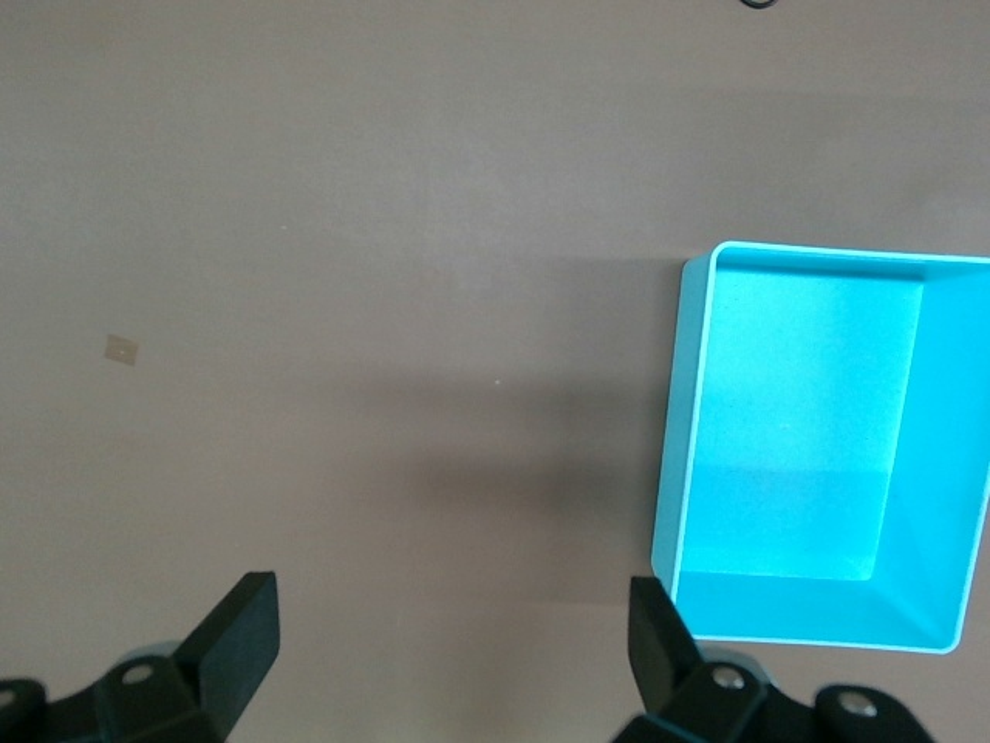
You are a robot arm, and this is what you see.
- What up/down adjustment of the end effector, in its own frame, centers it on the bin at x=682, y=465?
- down: 52mm
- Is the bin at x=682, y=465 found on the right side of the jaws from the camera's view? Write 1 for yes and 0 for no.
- 1
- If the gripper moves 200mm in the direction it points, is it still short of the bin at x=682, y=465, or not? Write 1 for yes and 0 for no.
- 1
